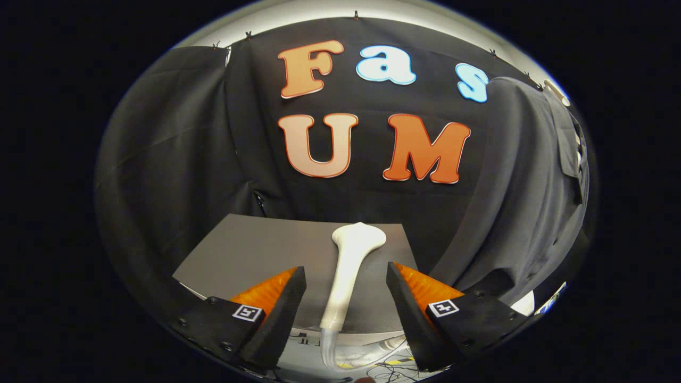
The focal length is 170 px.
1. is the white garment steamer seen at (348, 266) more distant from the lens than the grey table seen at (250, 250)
no
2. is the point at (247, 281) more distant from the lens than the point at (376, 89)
no
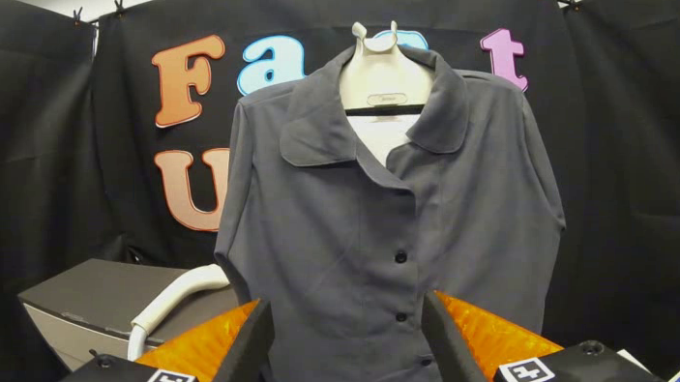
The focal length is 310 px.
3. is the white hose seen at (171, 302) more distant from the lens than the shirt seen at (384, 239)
yes
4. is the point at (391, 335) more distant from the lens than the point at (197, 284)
no
